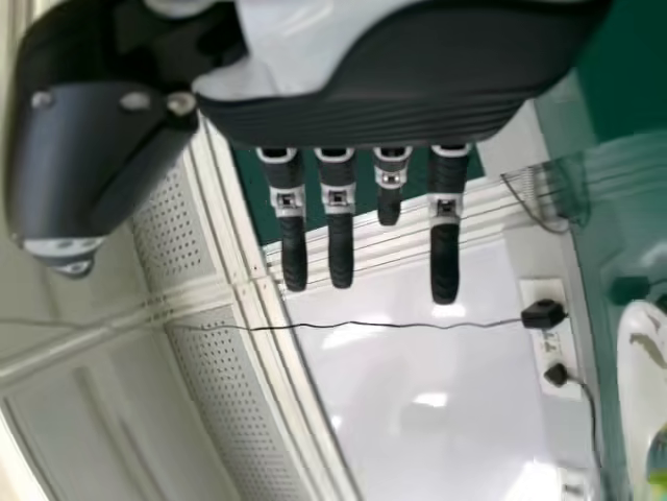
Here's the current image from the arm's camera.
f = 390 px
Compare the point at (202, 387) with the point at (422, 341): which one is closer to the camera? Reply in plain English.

The nearer one is the point at (422, 341).

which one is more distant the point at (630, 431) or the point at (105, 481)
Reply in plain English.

I'd go with the point at (105, 481).

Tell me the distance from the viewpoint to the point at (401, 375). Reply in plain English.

Roughly 29.4 inches from the viewpoint.

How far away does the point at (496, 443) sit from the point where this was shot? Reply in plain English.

It's 28.2 inches away.

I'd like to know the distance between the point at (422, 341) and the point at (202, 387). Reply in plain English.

22.1 inches or so.

